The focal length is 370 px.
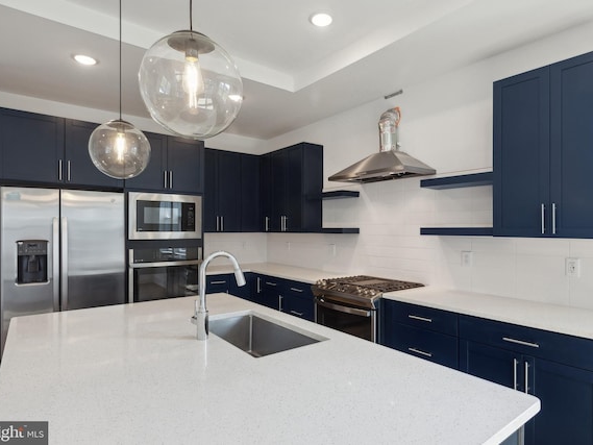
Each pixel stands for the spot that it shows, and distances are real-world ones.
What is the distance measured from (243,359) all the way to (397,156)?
2.10 metres

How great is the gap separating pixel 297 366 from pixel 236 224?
336 centimetres

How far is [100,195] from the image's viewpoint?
3.41 metres

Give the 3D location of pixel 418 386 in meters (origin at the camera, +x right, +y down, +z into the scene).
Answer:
(0.39, 0.53, 1.18)

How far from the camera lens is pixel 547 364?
1883 millimetres

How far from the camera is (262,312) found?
2163 millimetres

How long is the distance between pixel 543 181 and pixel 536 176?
0.18 feet

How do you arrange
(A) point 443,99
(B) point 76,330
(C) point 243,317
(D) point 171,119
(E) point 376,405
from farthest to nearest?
1. (A) point 443,99
2. (C) point 243,317
3. (B) point 76,330
4. (D) point 171,119
5. (E) point 376,405

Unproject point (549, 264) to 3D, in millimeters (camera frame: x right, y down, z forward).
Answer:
(1667, 274, 2375)

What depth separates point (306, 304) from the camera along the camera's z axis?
353 cm

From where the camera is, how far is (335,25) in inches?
101

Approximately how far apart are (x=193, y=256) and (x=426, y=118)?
2.66 m

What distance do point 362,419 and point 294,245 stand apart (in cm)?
376

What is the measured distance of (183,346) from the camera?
1602mm

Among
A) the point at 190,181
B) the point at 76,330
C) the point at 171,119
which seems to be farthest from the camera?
the point at 190,181

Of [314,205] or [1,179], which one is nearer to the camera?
[1,179]

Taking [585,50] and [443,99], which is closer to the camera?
[585,50]

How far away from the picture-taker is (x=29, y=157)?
126 inches

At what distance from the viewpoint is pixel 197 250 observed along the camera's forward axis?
157 inches

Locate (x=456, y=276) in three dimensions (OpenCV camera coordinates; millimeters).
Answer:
(1283, 433, 2909)

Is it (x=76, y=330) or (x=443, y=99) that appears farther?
(x=443, y=99)

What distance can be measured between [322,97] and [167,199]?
6.10 ft

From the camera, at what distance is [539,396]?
6.27 feet
